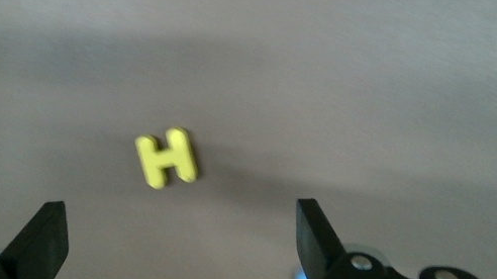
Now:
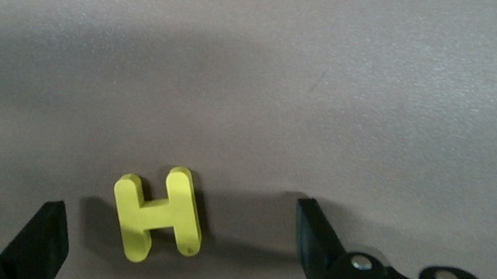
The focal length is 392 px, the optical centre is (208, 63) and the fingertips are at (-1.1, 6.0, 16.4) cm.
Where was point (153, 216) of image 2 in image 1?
[163, 160]
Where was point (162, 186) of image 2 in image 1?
[169, 140]
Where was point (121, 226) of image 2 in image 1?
[143, 167]
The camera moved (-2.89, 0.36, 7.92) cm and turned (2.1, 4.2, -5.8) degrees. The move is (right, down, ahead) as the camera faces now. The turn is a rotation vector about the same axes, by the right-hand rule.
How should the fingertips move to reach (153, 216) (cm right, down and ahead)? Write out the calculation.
In image 1: (163, 160)
Lens distortion: small
Without the rotation = (163, 160) rotated by (-2.1, -4.2, 5.8) degrees = (122, 170)
Shift in y = 170 - 216 = -46 px
Pixels from centre = 170 - 63 = 107 px
Depth = (focal length * move down - pixels from centre * move ahead) / shift = (392 * 0.36 - 107 * 7.92) / (-46) = (141.12 - 847.44) / (-46) = -706.32 / (-46) = 15.4 cm
Right of the camera = (x - centre x) * depth / focal length = (153 - 208) * 15.4 / 392 = -2.2 cm
Down from the camera = (y - centre y) * depth / focal length = (216 - 63) * 15.4 / 392 = 6.0 cm
Offset = (right, down, depth) - fingertips = (-2.2, 6.0, 15.4) - (-1.1, 6.0, 16.4) = (-1.1, 0.0, -1.0) cm
Between the fingers? yes
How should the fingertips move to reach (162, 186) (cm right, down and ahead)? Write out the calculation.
In image 1: (169, 140)
Lens distortion: small
Without the rotation = (169, 140) rotated by (-2.1, -4.2, 5.8) degrees = (131, 150)
Shift in y = 150 - 186 = -36 px
Pixels from centre = 150 - 63 = 87 px
Depth = (focal length * move down - pixels from centre * move ahead) / shift = (392 * 0.36 - 87 * 7.92) / (-36) = (141.12 - 689.04) / (-36) = -547.92 / (-36) = 15.2 cm
Right of the camera = (x - centre x) * depth / focal length = (162 - 208) * 15.2 / 392 = -1.8 cm
Down from the camera = (y - centre y) * depth / focal length = (186 - 63) * 15.2 / 392 = 4.8 cm
Offset = (right, down, depth) - fingertips = (-1.8, 4.8, 15.2) - (-1.1, 6.0, 16.4) = (-0.7, -1.2, -1.2) cm
Between the fingers? maybe
